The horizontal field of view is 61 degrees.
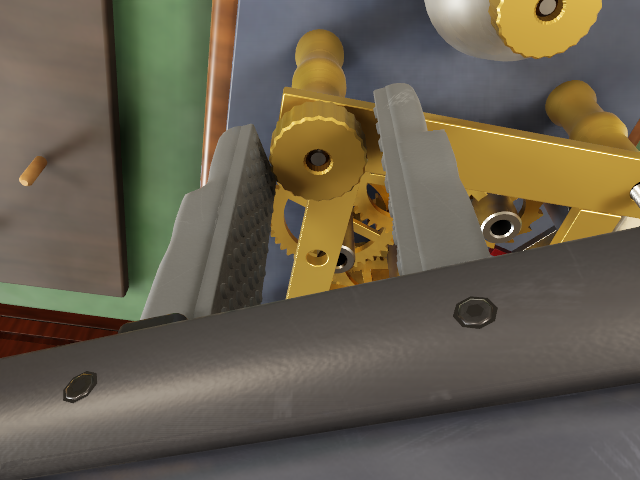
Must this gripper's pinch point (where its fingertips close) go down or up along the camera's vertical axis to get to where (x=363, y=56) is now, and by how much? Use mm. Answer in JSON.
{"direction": "up", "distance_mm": 40}

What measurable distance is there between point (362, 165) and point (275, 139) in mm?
24

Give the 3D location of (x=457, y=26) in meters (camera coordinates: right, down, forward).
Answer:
(0.040, -0.062, 0.159)

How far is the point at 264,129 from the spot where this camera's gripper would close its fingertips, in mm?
77

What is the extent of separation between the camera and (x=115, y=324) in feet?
4.691

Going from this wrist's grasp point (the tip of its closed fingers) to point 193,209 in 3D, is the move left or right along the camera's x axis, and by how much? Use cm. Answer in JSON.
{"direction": "left", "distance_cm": 2.9}

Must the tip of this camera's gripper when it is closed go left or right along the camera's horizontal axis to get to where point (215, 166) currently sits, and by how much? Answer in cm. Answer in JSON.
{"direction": "left", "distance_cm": 2.7}

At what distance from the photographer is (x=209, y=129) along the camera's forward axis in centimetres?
23.0

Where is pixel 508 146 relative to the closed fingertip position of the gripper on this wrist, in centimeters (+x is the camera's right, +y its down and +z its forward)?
(5.3, 0.2, 0.4)

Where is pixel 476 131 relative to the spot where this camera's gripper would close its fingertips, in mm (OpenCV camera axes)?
(43, -2, 1)

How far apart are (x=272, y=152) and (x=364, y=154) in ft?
0.078

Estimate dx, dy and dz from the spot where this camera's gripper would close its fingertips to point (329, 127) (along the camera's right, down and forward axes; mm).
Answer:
(2, 0, -16)

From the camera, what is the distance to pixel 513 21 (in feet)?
0.453

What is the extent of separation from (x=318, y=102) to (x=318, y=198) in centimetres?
2.6

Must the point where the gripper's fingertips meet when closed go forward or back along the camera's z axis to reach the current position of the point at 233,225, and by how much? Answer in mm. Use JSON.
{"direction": "back", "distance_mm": 37}

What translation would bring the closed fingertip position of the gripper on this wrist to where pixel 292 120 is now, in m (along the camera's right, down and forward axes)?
(-0.007, -0.001, -0.015)

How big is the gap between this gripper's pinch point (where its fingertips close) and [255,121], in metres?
0.077

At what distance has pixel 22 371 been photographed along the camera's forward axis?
0.076 metres

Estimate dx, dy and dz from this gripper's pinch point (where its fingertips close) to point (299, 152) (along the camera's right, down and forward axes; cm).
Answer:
(-0.6, 0.6, -1.1)

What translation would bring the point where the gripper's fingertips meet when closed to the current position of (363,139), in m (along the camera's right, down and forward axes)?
(0.011, 0.002, -0.009)
